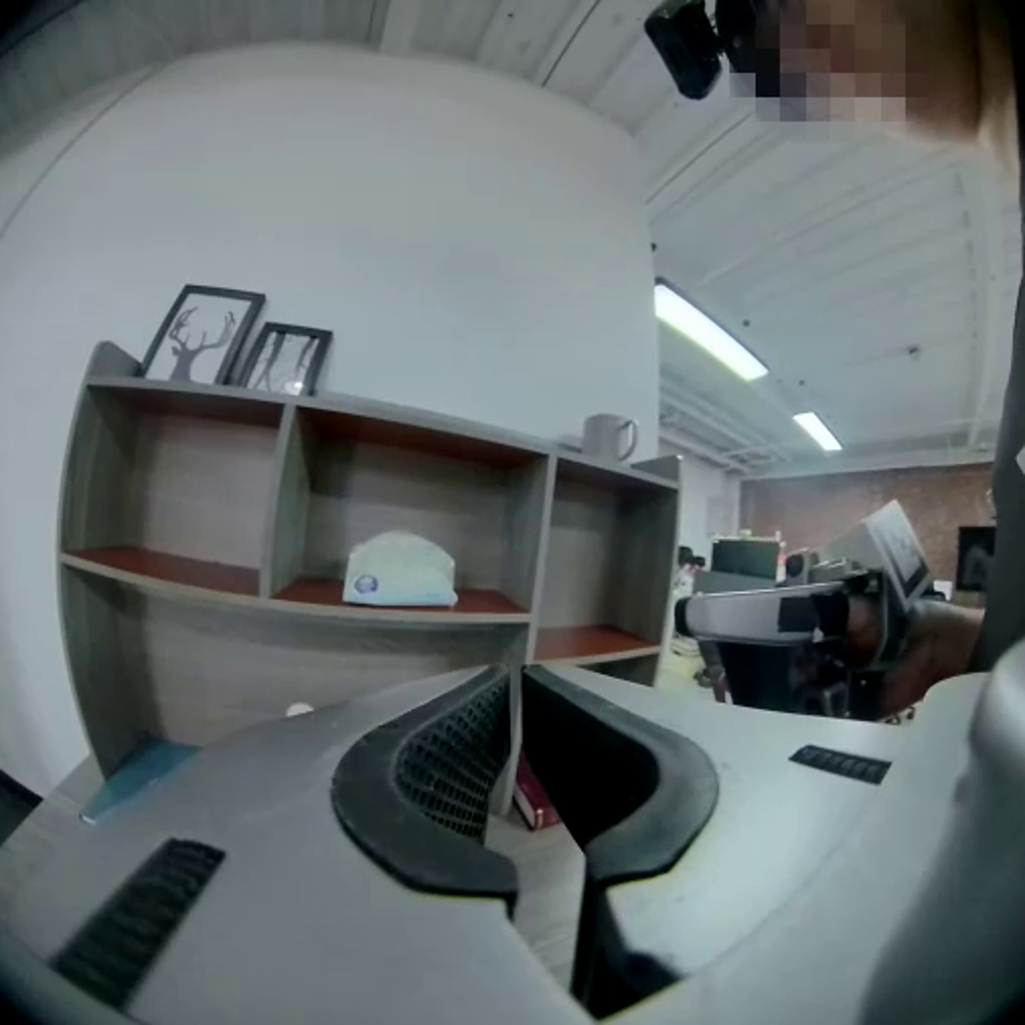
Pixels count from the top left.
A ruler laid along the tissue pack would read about 12 centimeters.
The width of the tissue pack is 9 centimeters.
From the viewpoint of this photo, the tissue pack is 33 centimeters away.
